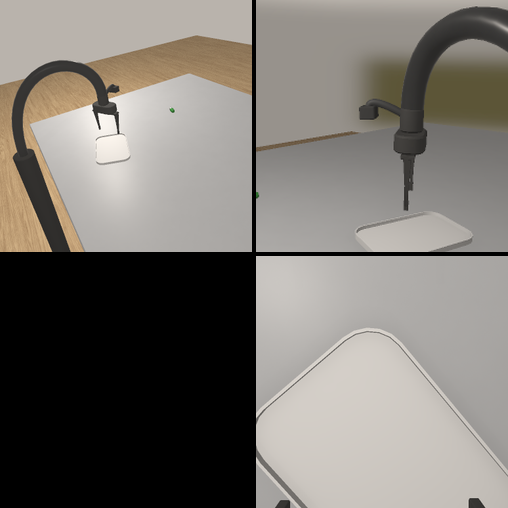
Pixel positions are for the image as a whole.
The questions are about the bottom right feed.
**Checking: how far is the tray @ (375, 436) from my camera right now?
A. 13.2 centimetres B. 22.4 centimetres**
B

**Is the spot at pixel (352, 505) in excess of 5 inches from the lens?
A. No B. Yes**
B

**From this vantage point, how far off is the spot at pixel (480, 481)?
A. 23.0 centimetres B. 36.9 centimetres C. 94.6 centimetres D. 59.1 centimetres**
A

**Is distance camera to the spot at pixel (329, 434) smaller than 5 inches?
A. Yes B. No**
B

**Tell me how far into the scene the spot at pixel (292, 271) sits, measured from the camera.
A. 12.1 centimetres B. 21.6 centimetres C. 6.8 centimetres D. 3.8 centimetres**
B

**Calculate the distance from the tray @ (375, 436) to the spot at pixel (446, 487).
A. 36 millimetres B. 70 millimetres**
B

